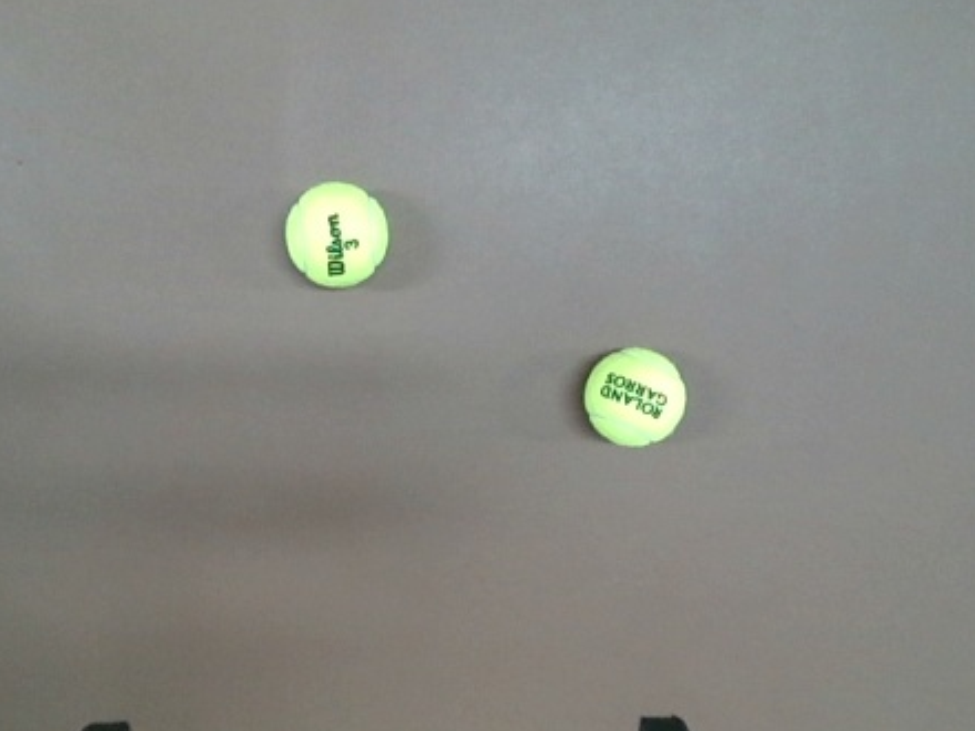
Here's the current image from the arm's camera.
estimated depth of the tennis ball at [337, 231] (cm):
55
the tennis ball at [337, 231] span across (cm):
7
